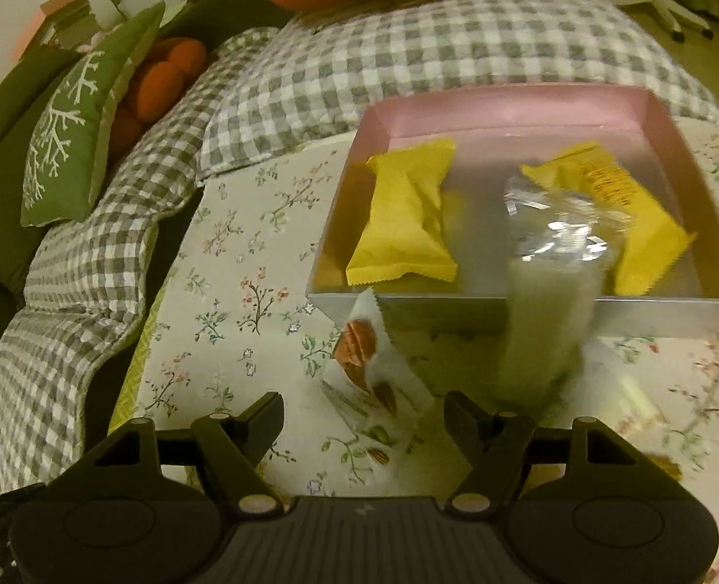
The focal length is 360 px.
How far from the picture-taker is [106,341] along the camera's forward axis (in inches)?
11.94

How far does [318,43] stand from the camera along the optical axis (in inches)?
13.76

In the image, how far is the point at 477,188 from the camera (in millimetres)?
258

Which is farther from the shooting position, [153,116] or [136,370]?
[153,116]

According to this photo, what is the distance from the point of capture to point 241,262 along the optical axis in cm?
31.7

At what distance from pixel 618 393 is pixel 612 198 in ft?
0.339

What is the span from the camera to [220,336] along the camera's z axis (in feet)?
0.926

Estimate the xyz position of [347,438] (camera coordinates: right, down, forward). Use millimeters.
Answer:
(-8, 88, 207)

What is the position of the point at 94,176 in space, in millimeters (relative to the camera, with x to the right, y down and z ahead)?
(-378, -172, 396)

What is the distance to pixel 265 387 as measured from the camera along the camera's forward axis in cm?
24.4

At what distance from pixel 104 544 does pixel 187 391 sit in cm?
25.9

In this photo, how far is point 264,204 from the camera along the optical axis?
0.342 m

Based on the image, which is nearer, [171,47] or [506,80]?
[506,80]

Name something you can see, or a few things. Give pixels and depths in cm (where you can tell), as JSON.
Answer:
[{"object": "yellow packets", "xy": [405, 217], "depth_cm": 21.3}, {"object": "blurred clear-wrapped white snack", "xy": [551, 295]}, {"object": "white pecan-print packet", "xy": [361, 358], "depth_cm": 17.1}]

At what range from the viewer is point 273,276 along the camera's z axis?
292mm

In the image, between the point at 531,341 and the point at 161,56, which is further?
the point at 161,56

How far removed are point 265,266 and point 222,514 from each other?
26.5cm

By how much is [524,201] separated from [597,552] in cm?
12.3
